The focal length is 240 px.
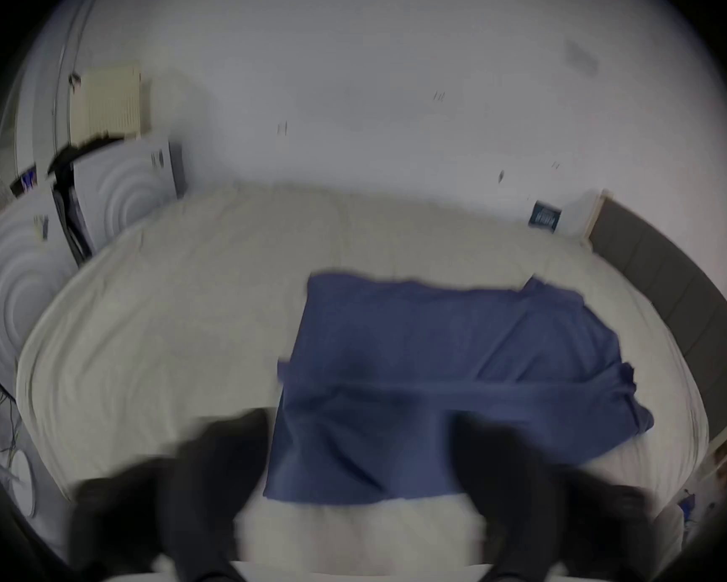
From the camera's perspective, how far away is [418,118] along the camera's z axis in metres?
0.792

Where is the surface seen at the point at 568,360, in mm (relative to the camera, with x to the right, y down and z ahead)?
(348, 113, 297)

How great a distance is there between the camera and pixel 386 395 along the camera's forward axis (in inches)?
9.78

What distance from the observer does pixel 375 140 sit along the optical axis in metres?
0.870

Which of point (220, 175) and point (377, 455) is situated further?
point (220, 175)

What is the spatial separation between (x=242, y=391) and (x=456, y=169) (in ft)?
3.493

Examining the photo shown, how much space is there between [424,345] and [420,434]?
4.88 inches

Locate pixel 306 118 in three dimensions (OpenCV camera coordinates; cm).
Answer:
(-24.0, -72.9, 82.9)

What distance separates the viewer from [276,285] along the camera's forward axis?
0.378 m

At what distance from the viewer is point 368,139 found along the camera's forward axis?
870 mm

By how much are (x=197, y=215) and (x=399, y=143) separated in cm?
80.4

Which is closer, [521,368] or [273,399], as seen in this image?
[273,399]

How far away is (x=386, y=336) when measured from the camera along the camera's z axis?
1.039 feet

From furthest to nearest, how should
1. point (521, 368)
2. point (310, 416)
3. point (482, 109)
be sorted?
point (482, 109), point (521, 368), point (310, 416)

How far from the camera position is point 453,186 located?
3.101 ft

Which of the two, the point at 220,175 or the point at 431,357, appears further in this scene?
the point at 220,175

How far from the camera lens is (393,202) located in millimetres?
825

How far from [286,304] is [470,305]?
0.302 m

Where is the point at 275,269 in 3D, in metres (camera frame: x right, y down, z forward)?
(-0.159, -0.040, 0.413)

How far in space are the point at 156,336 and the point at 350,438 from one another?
31.1cm

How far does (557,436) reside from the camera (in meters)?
0.207

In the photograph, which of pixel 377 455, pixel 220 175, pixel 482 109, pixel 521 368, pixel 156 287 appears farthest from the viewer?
pixel 220 175

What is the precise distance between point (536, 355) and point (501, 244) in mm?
433
